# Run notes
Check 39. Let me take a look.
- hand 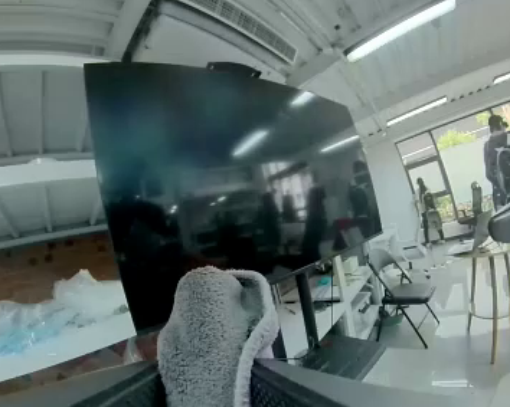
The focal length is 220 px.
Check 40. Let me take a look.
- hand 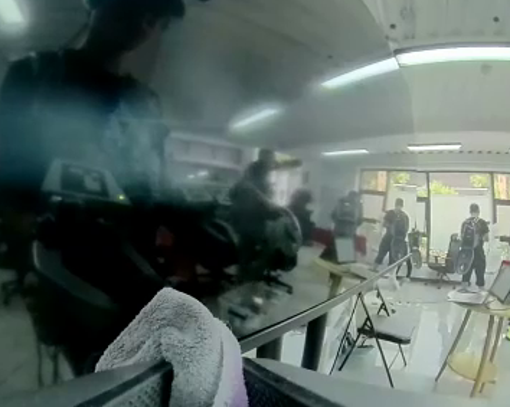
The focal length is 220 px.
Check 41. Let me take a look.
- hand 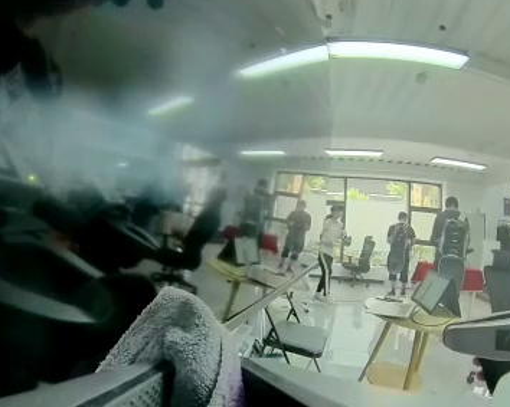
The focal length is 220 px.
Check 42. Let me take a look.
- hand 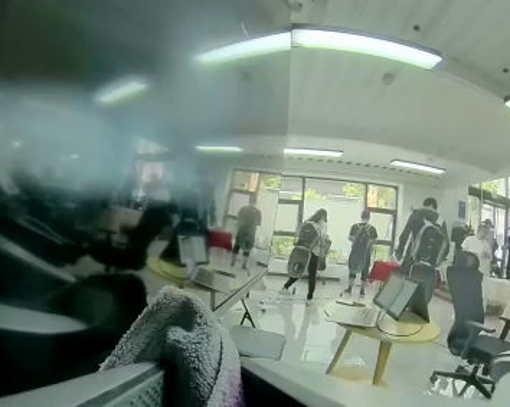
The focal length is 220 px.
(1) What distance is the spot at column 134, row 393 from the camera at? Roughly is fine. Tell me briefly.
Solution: Looks like 5 cm.
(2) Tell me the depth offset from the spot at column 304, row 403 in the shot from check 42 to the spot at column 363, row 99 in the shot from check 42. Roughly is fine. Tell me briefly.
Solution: By about 297 cm.
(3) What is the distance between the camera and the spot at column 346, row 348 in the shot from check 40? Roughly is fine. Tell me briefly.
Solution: Approximately 163 cm.
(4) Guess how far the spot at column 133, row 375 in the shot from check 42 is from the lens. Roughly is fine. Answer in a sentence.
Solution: That's 6 cm.
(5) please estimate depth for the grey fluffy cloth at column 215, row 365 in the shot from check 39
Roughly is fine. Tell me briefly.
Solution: Around 7 cm.
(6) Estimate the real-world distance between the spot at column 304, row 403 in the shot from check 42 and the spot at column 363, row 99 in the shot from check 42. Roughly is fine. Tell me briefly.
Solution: Around 368 cm, point to point.
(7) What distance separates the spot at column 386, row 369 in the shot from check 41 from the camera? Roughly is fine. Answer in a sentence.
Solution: The spot at column 386, row 369 in the shot from check 41 sits about 121 cm away.
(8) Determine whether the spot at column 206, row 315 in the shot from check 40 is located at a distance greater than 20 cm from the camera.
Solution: no
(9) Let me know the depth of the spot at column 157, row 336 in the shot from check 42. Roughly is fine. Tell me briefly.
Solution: 8 cm.
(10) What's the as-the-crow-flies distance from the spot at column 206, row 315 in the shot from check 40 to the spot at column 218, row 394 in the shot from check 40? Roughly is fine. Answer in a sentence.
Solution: I get 4 cm.
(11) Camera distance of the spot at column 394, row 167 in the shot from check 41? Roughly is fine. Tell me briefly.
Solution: About 568 cm.
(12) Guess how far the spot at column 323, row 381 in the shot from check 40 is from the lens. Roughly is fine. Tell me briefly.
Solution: Close to 6 cm.
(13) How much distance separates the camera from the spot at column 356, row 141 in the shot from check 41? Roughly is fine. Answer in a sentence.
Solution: That's 401 cm.
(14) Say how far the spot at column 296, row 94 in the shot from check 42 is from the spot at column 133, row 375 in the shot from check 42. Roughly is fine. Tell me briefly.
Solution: Estimated: 345 cm.
